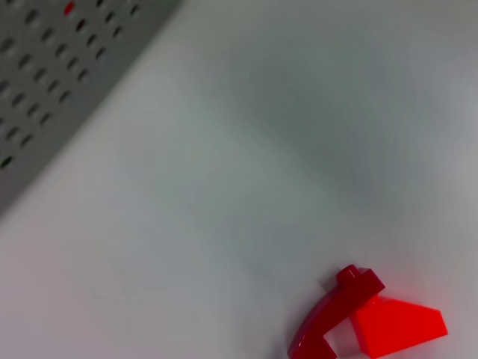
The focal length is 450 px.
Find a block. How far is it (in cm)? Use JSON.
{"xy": [373, 322], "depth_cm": 17.8}
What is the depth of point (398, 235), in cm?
19.1
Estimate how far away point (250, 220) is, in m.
0.193
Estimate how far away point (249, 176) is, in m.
0.196
